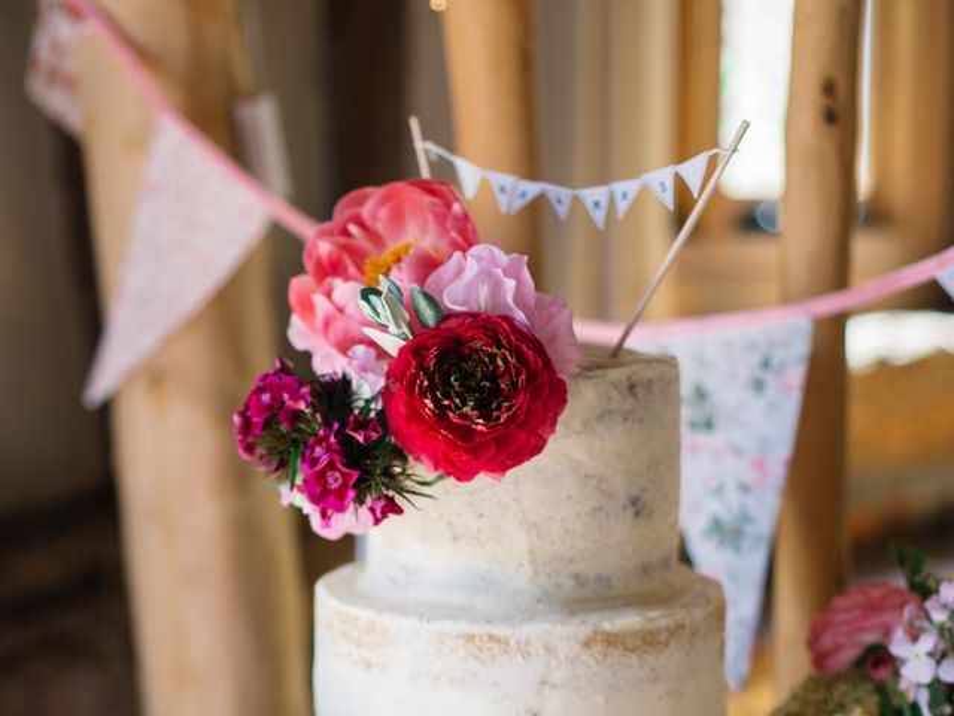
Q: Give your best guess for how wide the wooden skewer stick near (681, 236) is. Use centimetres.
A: roughly 0.4 cm
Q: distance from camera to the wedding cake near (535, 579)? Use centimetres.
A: roughly 88.7 cm
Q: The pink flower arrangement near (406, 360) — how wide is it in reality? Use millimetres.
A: roughly 147 mm
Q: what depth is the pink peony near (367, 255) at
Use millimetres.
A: roughly 902 mm
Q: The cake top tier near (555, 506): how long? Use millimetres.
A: roughly 161 mm
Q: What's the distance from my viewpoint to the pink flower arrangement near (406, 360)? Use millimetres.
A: roughly 805 mm
